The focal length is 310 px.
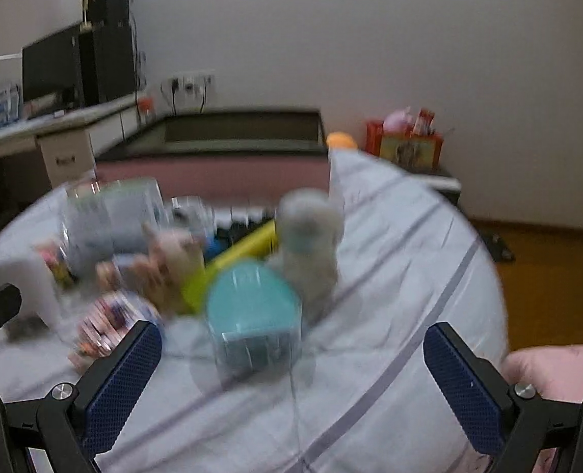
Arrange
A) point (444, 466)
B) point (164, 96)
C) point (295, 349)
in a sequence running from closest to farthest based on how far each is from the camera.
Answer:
point (444, 466) → point (295, 349) → point (164, 96)

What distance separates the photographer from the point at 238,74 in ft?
4.286

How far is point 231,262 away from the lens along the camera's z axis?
206 millimetres

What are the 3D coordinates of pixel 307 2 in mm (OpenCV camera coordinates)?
(70, -1032, 1107)

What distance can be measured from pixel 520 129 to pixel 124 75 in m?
2.043

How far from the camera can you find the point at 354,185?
0.364 meters

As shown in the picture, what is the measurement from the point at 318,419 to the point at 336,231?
0.111 meters

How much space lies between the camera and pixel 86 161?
1.011 metres

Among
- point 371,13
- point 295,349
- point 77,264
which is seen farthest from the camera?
point 371,13

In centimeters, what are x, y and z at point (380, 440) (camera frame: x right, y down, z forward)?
(4.2, 9.6, 12.1)

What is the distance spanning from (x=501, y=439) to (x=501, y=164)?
1.840 metres

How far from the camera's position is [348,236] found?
0.893 feet

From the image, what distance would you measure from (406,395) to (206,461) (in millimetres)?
104

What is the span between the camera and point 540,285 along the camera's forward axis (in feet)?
3.954

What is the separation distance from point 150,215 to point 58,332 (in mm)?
114

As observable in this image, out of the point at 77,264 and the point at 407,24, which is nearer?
the point at 77,264

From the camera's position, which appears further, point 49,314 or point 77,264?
point 77,264

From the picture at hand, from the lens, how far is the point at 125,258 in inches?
7.51

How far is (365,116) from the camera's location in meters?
1.385

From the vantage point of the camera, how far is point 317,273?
0.662 feet

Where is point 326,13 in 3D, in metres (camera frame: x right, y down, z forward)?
(0.155, -0.986, 1.130)

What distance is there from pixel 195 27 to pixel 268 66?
407 mm

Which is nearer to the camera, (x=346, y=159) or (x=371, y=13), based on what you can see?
(x=346, y=159)
